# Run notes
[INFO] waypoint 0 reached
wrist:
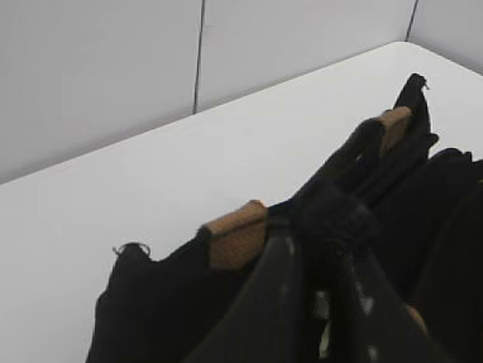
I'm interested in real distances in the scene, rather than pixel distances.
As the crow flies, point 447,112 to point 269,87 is 207 mm.
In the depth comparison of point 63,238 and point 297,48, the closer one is point 63,238.
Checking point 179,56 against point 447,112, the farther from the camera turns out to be point 447,112.
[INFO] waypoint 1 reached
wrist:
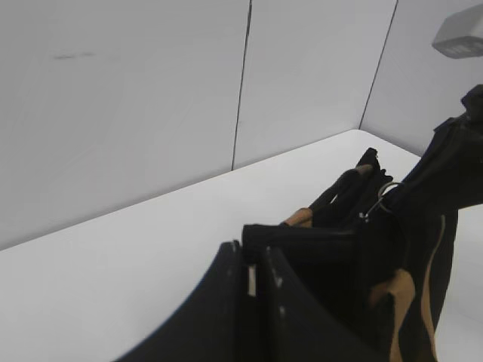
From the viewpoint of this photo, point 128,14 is 440 mm away.
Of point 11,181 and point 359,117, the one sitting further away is point 359,117.
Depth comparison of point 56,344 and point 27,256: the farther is point 27,256.
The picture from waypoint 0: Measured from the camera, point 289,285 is 98 mm away.
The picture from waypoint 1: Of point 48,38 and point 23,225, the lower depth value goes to point 48,38.
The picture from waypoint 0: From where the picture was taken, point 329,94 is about 718 mm away.
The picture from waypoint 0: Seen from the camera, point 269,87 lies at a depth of 721 mm.
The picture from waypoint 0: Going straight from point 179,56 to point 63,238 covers 204 mm.
